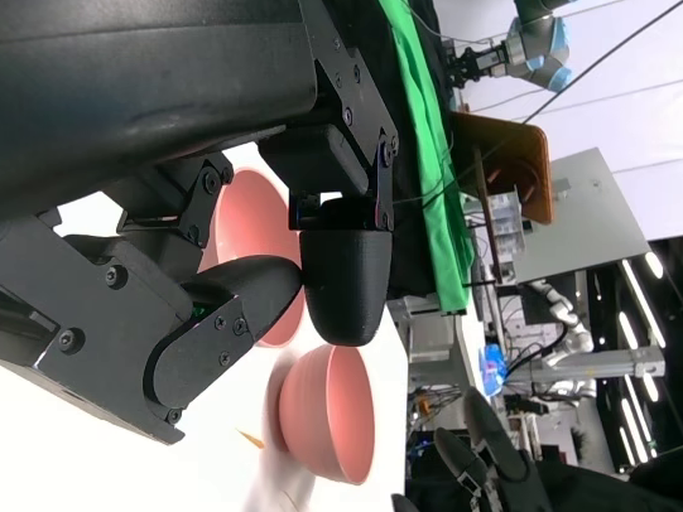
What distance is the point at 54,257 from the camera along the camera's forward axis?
0.073m

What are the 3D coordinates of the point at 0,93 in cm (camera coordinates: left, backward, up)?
(3.8, -5.3, 1.8)

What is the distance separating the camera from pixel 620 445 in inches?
205.64

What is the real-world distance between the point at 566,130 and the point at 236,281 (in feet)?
8.192

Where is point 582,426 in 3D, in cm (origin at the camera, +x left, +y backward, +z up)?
(-253.2, -536.3, -179.9)

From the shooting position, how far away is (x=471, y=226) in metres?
1.289

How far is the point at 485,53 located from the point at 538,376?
2.293 metres

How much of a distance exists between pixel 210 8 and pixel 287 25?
0.018 m

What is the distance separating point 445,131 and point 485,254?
0.344m

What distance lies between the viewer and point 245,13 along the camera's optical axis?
0.266 feet

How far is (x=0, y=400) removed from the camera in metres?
0.199

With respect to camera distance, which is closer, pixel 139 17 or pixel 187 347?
pixel 139 17

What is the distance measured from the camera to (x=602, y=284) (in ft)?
17.789

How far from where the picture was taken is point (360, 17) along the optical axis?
815mm

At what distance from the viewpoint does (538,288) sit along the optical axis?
2940 mm

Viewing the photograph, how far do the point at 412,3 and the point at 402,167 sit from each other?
0.397 m

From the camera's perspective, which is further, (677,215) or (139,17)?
(677,215)

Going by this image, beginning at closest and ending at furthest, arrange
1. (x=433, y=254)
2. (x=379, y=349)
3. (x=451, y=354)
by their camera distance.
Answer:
(x=379, y=349), (x=433, y=254), (x=451, y=354)

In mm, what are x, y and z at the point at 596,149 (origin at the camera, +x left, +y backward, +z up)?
(-886, -1745, 372)

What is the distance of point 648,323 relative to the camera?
16.747 ft

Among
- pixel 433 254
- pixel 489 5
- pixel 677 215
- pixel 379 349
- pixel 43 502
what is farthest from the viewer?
pixel 677 215

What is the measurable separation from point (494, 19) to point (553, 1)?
0.938 metres

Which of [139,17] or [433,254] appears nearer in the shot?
[139,17]
